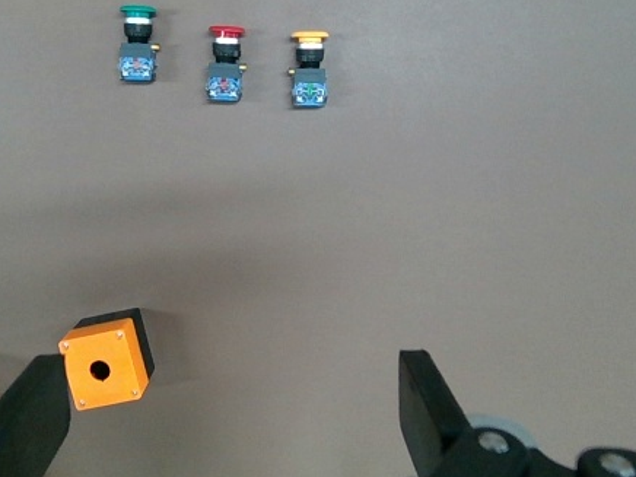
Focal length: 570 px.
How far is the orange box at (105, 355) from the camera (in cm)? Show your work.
Physical size ~ 9.6 cm
Edge pixels: (96, 317), (117, 403)
Apparent size = sqrt((117 - 96)**2 + (403 - 317)**2) = 89 px
Distance from the camera = focal length * physical size / apparent size = 570 * 9.6 / 89 = 61.5 cm
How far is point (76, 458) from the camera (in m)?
0.670
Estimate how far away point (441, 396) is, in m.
0.121
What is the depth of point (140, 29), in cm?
58.8
